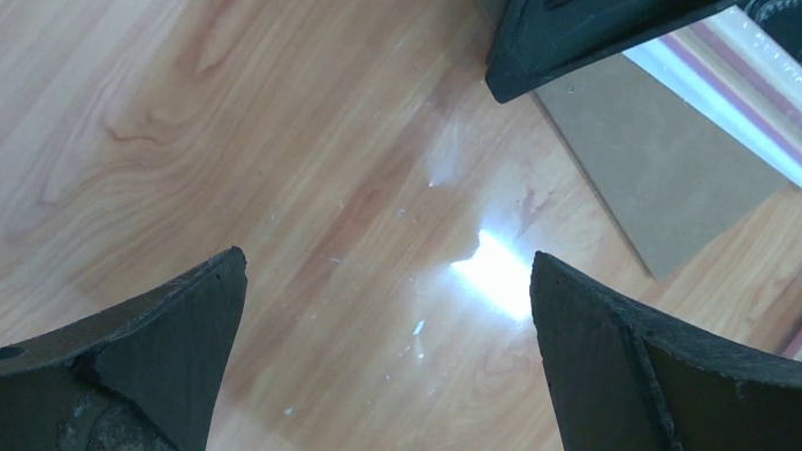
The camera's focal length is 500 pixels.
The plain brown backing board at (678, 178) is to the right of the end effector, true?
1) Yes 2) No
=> 1
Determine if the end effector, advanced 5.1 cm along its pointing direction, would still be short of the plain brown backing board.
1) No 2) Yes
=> 2
